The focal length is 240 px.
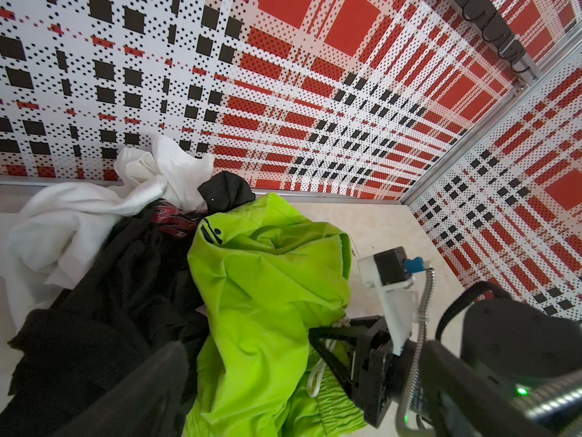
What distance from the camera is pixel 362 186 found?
0.765 meters

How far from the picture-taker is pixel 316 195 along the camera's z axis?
2.281 ft

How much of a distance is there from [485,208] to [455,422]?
0.824 meters

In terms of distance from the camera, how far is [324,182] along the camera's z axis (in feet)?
2.278

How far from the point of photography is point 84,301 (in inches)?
8.63

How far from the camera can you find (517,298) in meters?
0.647

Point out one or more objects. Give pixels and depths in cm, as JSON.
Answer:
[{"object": "black shirt", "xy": [107, 302], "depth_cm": 23.0}]

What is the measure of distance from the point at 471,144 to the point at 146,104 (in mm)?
837

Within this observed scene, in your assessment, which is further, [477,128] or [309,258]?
[477,128]

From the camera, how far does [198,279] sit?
255 mm

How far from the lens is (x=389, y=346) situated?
9.16 inches

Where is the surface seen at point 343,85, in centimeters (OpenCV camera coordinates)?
(10.1, -23.7, 46.0)

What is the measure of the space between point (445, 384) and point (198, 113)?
44.9cm

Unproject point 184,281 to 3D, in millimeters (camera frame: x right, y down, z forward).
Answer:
(-113, 63, 268)

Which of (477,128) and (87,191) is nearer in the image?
(87,191)

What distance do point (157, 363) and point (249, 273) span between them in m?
0.183

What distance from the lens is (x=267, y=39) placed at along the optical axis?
0.356m
